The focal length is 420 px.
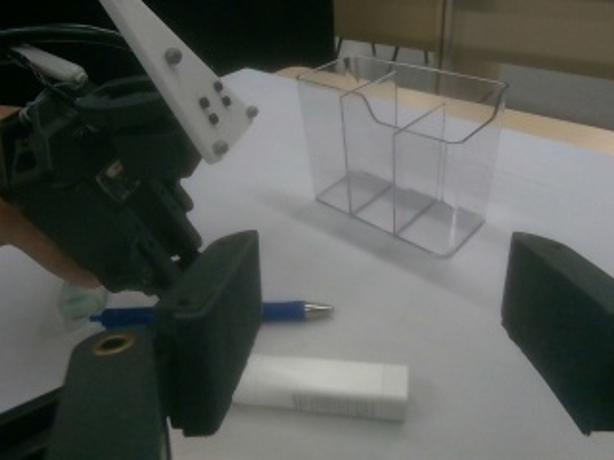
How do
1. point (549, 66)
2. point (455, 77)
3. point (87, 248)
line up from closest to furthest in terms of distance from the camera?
point (87, 248)
point (455, 77)
point (549, 66)

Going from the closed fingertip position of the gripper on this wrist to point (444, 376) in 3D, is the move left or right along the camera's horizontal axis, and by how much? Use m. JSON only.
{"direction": "right", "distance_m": 0.051}

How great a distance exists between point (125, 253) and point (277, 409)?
0.337 ft

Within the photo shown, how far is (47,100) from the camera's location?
169 millimetres

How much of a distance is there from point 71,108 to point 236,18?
101.4cm

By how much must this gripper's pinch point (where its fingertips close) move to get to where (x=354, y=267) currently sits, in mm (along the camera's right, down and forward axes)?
(13, 16, 167)

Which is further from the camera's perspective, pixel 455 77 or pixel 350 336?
pixel 455 77

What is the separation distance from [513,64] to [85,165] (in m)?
1.712

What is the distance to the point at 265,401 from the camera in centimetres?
19.7

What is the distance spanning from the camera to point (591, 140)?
0.412m

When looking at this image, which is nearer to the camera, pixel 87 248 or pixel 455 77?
pixel 87 248

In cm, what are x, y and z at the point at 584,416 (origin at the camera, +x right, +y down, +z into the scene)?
(5.1, 3.4, 7.2)

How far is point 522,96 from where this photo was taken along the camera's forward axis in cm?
205.3

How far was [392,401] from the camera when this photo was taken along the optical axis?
0.182 m

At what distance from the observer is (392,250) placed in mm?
287

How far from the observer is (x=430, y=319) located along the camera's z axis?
237 millimetres

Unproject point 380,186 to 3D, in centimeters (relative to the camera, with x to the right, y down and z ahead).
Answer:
(5.0, -2.9, 27.8)

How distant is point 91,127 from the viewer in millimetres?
166

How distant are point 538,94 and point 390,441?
2351 millimetres

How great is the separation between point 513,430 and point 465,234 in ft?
0.431

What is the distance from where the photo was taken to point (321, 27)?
1298mm

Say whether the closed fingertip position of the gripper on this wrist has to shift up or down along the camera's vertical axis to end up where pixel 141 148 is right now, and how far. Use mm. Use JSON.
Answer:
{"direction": "up", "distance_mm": 40}

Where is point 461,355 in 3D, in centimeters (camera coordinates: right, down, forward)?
(8.3, 6.7, 21.5)

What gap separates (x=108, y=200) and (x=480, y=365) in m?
0.193

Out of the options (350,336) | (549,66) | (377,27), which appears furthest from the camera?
(377,27)

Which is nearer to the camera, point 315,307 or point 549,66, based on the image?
point 315,307

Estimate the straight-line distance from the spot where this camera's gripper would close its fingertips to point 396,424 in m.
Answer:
0.118
